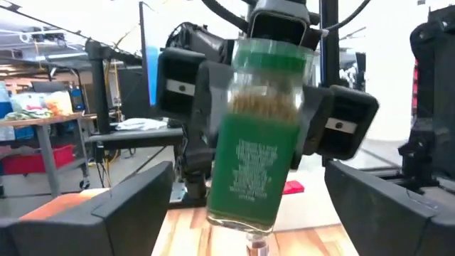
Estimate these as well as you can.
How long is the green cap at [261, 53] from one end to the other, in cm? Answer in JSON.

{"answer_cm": 4}

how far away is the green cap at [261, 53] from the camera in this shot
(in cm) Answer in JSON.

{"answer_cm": 12}

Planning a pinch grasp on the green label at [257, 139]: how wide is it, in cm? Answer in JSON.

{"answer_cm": 4}

